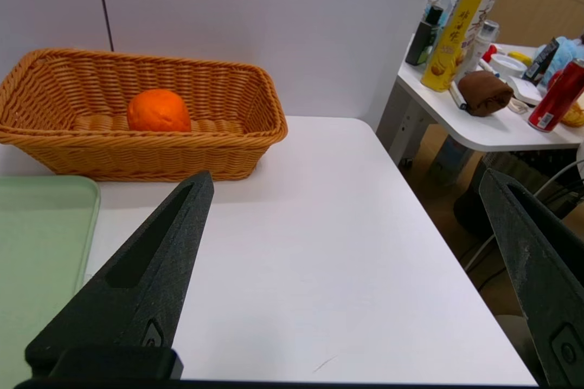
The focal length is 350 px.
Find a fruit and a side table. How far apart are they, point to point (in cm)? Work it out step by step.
Fruit: pixel (159, 110), depth ≈ 39.7 cm
Side table: pixel (486, 129), depth ≈ 70.9 cm
Gap across the image ≈ 52.4 cm
Depth gap = 70.9 - 39.7 = 31.2 cm
Straight-line distance = √(gap across the image² + depth gap²) = √(52.4² + 31.2²) = 61.0 cm
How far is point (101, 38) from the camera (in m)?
0.448
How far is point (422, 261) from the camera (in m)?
0.414
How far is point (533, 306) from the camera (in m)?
0.088
